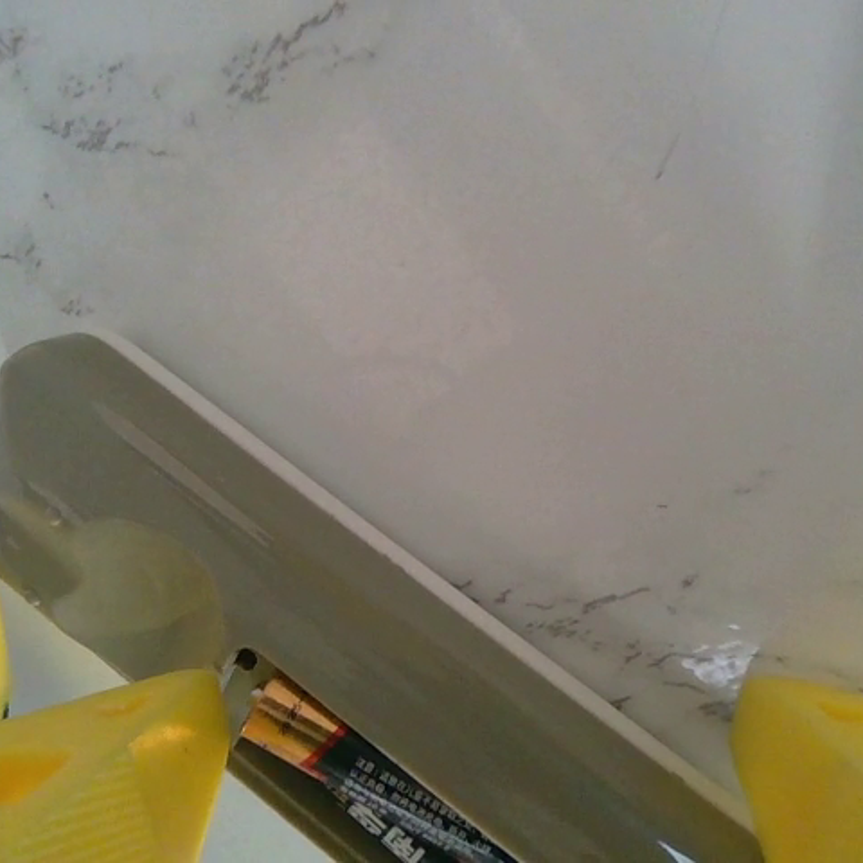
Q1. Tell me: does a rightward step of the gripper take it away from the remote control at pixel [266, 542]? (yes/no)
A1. Yes.

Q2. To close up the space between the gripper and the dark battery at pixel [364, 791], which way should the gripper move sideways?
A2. Left.

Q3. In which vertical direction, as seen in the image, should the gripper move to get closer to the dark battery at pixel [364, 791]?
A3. Down.

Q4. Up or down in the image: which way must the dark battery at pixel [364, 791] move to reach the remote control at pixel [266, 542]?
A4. Up.

